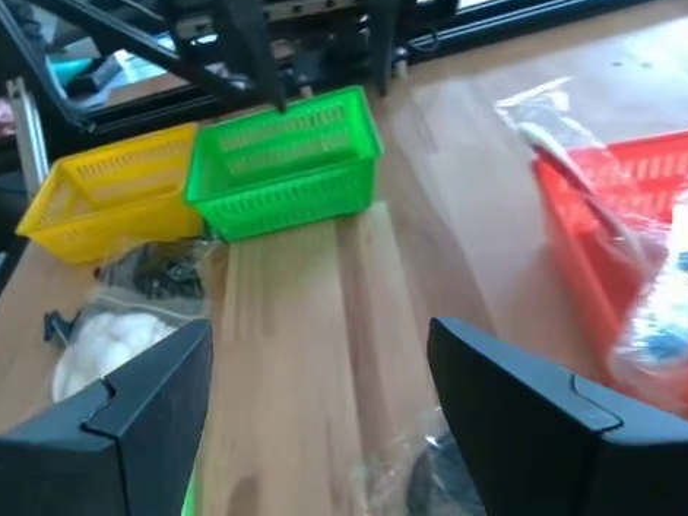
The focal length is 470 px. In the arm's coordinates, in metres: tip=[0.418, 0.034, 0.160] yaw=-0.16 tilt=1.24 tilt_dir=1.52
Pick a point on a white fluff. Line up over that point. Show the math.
White fluff: pixel (114, 335)
Where the gripper would land: below the image
Offset right in the image ≈ -0.167 m
Offset up in the image ≈ 0.132 m
Image right, in the arm's axes = (cos(yaw), sin(yaw)) = (cos(-0.16), sin(-0.16)) = (0.987, -0.159)
Image up, in the arm's axes = (-sin(yaw), cos(yaw)) = (0.159, 0.987)
Move = offset right · image right + offset up · image up = -0.167 · (0.987, -0.159) + 0.132 · (0.159, 0.987) = (-0.144, 0.157) m
Goal = tip + move = (0.418, 0.034) + (-0.144, 0.157) = (0.274, 0.191) m
Distance to move = √((-0.144)² + 0.157²) = 0.213 m
Lined up before moving (within 0.02 m)? 0.213 ≥ 0.02, so no
